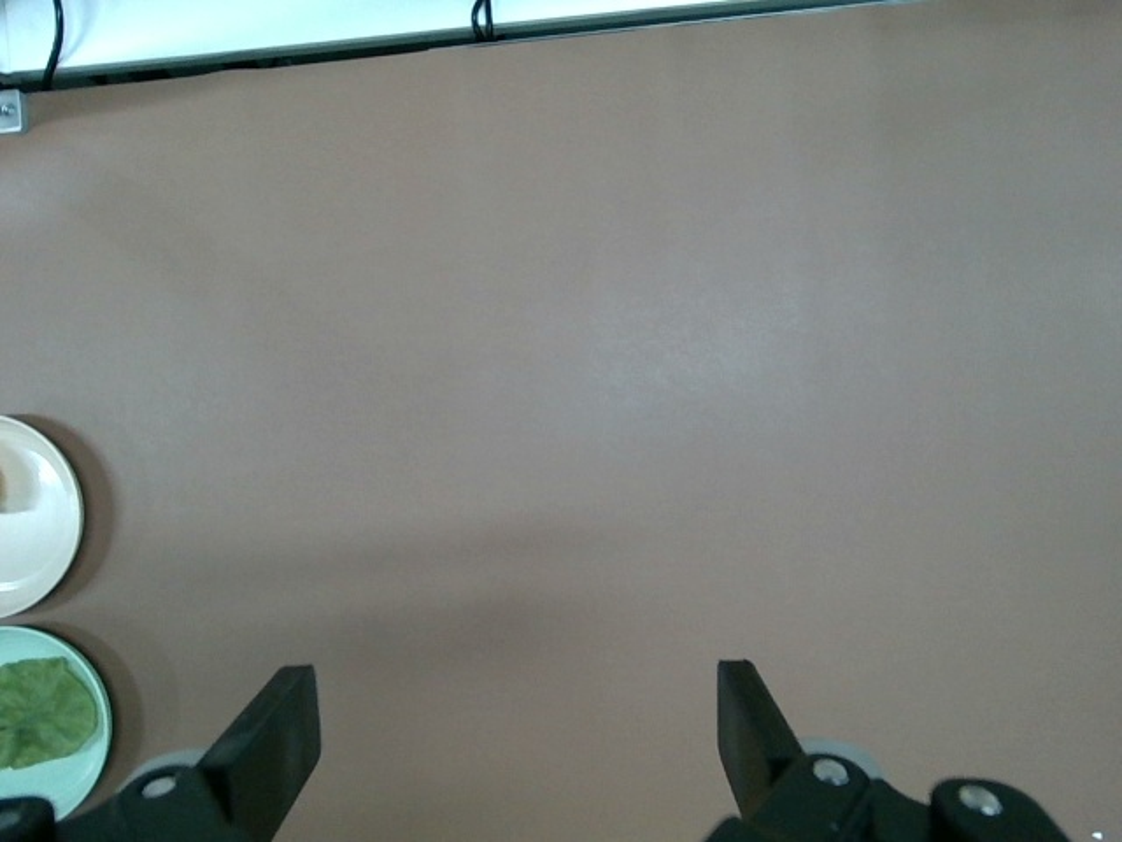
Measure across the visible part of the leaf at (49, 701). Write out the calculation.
Physical span ~ 9.7 cm
Edge pixels: (49, 658), (49, 760)
Apparent span = 760 - 658 = 102 px
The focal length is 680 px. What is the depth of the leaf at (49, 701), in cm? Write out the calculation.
Distance from the camera = focal length * physical span / apparent span = 680 * 9.7 / 102 = 64.7 cm
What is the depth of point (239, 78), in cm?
66.5
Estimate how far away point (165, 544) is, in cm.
66.6
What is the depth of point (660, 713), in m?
0.643
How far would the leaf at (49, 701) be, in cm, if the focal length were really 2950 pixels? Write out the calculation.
Distance from the camera = focal length * physical span / apparent span = 2950 * 9.7 / 102 = 280.5 cm
